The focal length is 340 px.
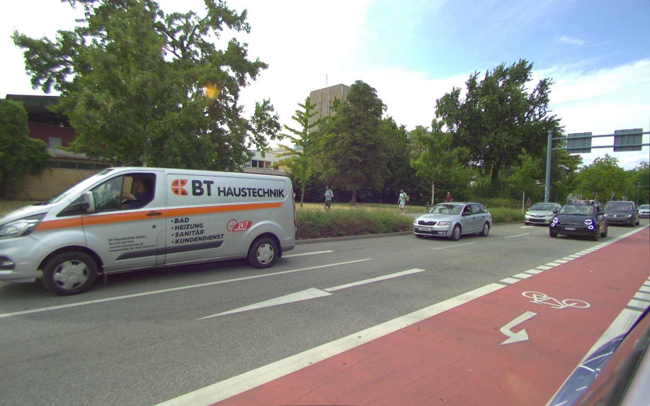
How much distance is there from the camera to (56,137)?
41.4 meters

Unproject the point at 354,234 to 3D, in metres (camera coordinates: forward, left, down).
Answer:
(12.52, -1.27, 1.29)

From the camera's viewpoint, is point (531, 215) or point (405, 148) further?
point (405, 148)

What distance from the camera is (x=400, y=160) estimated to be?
139ft

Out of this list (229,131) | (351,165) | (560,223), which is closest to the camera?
(560,223)

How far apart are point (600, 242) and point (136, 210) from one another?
15.2 m

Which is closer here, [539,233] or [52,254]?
[52,254]

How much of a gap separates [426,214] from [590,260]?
5616 millimetres

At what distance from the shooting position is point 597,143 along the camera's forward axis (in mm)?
29015

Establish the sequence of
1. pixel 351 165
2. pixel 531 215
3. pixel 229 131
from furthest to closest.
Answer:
pixel 351 165 → pixel 531 215 → pixel 229 131

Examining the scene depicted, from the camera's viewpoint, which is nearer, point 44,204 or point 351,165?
point 44,204

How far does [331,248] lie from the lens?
9.83 meters

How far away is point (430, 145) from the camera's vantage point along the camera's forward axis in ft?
57.5

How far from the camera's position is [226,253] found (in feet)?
21.5

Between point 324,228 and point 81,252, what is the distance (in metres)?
7.95

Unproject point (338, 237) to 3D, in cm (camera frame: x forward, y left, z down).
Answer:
(1196, -63, 131)

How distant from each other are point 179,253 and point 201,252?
403mm

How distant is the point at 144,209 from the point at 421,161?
14.1 meters

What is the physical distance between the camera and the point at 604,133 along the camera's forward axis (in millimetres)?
28734

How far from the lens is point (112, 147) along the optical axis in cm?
1359

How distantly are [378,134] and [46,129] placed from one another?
40.0 meters

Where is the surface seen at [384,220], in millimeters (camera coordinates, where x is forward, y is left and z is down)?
(14252, -2702, 858)

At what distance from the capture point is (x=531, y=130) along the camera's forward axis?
40503 mm
